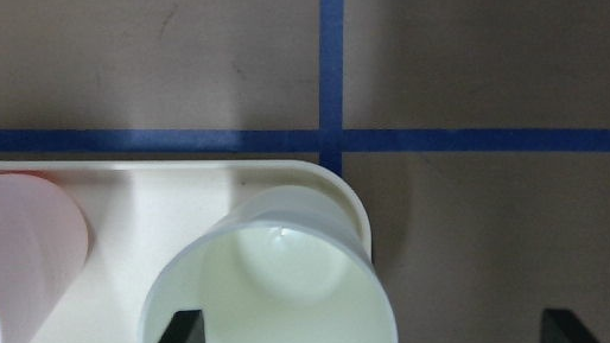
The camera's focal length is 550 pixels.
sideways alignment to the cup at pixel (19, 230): 121 millimeters left
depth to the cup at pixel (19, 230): 188 millimeters
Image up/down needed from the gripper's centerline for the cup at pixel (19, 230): Up
